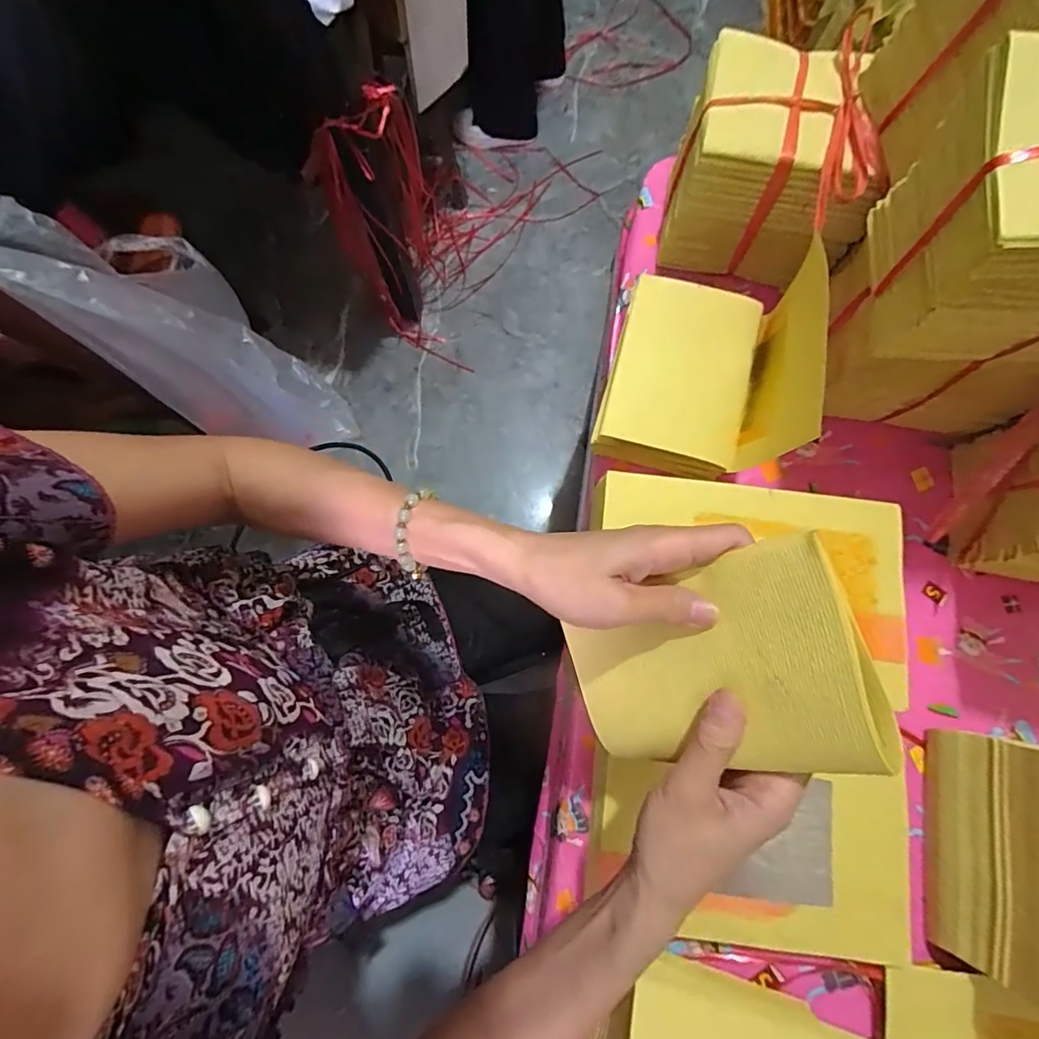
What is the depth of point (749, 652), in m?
0.279
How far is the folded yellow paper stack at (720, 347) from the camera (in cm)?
45.3
